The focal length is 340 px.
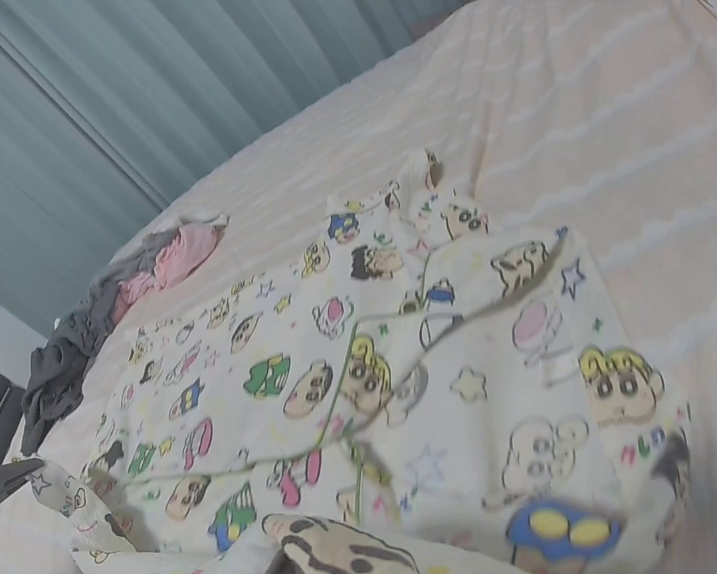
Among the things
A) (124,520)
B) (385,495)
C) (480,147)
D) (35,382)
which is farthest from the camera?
(35,382)

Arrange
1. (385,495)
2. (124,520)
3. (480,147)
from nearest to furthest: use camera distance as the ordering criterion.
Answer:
(385,495), (124,520), (480,147)

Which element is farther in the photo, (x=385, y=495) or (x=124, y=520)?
(x=124, y=520)

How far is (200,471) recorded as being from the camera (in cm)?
23.2

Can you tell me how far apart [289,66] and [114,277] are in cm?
112.6

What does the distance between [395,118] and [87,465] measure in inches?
28.23

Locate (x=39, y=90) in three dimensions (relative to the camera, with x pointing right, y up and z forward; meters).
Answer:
(-1.366, 0.998, 1.089)

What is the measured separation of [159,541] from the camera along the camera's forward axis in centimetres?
20.4

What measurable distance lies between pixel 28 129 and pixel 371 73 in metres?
1.578

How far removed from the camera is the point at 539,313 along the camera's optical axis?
21.3 cm

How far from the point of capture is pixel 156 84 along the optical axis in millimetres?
1246

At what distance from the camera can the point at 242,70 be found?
1295mm

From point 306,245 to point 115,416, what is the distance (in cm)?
35.7

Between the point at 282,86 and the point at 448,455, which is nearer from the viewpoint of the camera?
the point at 448,455

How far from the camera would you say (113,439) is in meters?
0.339

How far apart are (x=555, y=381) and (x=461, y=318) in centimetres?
6.8

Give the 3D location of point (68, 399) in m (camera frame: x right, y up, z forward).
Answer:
(-0.560, -0.194, 0.496)

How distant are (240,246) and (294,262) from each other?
0.626ft

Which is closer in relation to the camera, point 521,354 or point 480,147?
point 521,354

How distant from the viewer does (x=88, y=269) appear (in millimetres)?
1688

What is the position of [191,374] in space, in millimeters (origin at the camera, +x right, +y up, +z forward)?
(-193, -96, 359)

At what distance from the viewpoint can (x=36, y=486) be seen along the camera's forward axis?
0.197 meters

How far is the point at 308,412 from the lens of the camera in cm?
23.7
